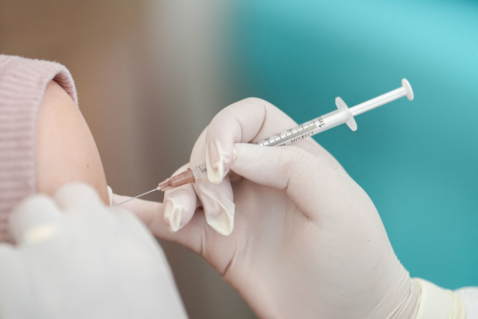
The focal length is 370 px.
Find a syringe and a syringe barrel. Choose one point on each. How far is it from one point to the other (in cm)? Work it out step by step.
Syringe: at (301, 131), depth ≈ 18.0 cm
Syringe barrel: at (306, 129), depth ≈ 17.9 cm
Offset in the image plane ≈ 0.2 cm
Depth offset = 18.0 − 17.9 = 0.1 cm
Total distance = √(offset in the image plane² + depth offset²) = √(0.2² + 0.1²) = 0.2 cm
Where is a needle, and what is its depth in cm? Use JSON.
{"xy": [135, 197], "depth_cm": 15.3}
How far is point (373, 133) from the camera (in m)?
0.252
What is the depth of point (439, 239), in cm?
23.3
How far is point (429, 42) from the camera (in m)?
0.246
